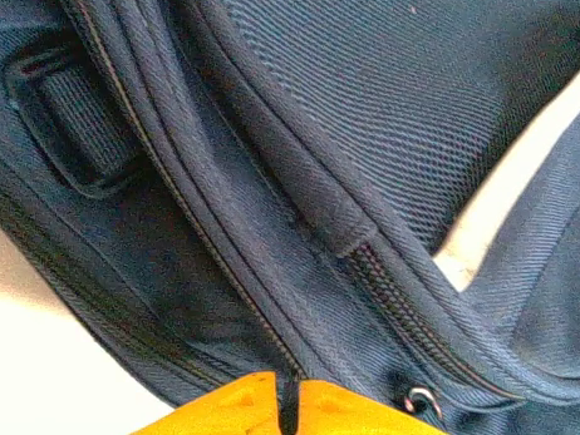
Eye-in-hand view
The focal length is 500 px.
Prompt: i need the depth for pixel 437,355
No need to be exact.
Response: 10 cm

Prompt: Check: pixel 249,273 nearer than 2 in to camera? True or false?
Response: false

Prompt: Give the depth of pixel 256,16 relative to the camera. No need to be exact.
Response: 11 cm

